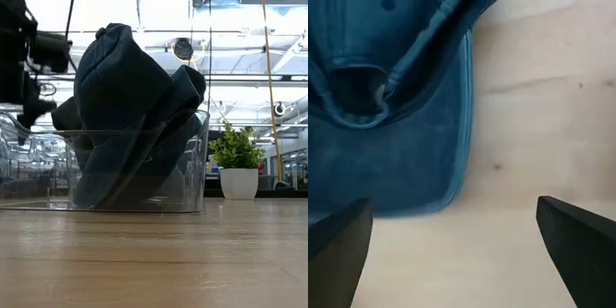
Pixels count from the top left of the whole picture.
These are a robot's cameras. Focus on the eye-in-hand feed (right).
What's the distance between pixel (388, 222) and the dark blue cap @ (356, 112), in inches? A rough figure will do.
4 in

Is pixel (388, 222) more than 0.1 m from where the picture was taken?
yes

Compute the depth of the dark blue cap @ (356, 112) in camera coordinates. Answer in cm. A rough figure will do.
19 cm

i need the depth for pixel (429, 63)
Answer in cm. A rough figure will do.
20 cm

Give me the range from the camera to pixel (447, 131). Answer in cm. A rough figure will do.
21 cm

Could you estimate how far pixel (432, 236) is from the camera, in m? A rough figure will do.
0.22 m

